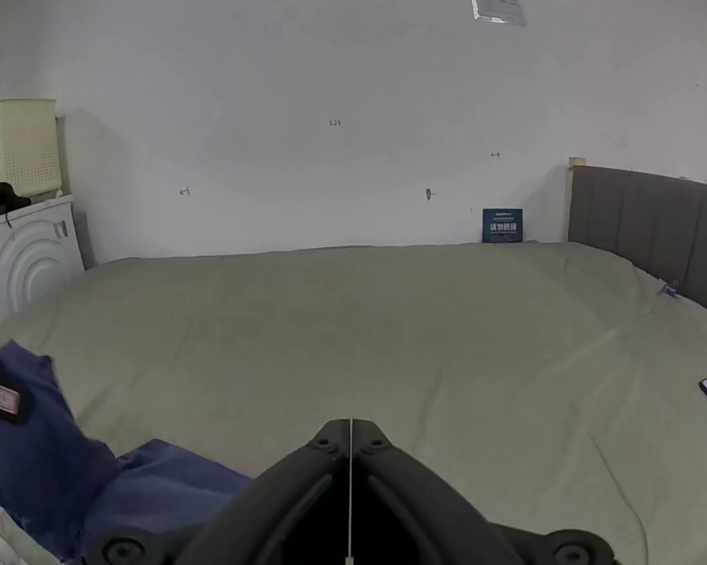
Tell me whether point (592, 220) is closer to the camera than point (175, 402). (Y/N) N
How far back from the lens is point (555, 191) (mm)? Digits only. 1155
Distance from camera: which is greater, point (397, 47) or point (438, 436)? point (397, 47)
how far away is point (467, 59) from the camera in this shot
Use mm. Digits only. 994
How far away from the viewer does point (367, 319) sit (mm)? Digits only. 632
Please give distance of point (438, 436) from point (175, 402). Use mm. Digits only. 363
